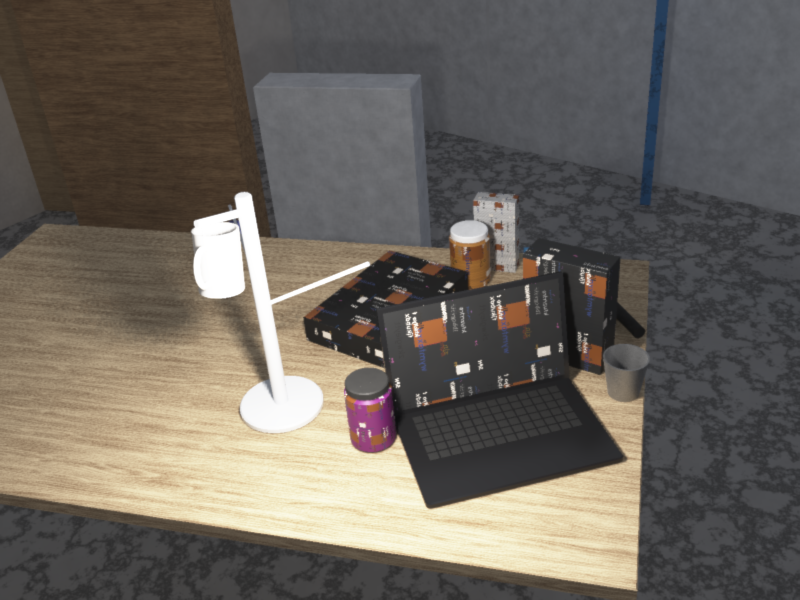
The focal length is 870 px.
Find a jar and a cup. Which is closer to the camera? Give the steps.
Jar: pixel (471, 251), depth ≈ 178.3 cm
Cup: pixel (621, 379), depth ≈ 146.7 cm
Comparison: 146.7 < 178.3
Closer: cup
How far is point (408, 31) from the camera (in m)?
4.774
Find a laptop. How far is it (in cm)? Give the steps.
Location: (488, 391)
Opposite edges: (472, 289), (520, 486)
Size in the image = sqrt((520 - 472)^2 + (486 - 289)^2) = 203 px
Physical size ≈ 33.2 cm
Distance from the camera = focal length * physical size / size in the image = 870 * 33.2 / 203 = 142.3 cm
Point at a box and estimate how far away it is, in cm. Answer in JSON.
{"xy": [581, 297], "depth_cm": 150.5}
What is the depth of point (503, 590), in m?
2.268
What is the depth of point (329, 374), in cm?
163.0
